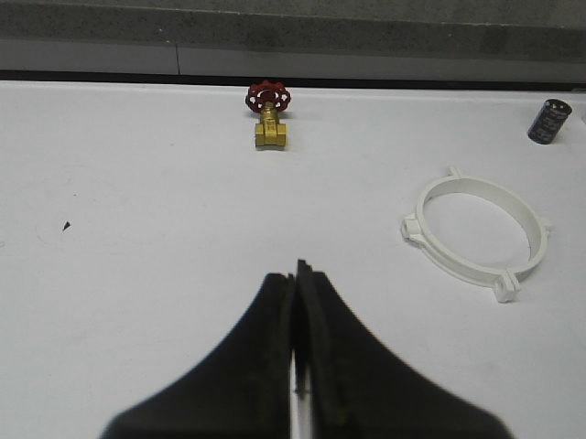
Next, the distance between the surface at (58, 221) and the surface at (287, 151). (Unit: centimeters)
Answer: approx. 23.6 cm
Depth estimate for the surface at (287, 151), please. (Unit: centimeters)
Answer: approx. 49.8 cm
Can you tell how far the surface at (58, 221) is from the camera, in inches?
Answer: approx. 16.0 in
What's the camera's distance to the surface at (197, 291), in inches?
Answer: approx. 14.5 in
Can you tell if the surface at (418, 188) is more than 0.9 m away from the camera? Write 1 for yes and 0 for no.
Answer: 0
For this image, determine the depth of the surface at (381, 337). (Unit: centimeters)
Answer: approx. 35.3 cm
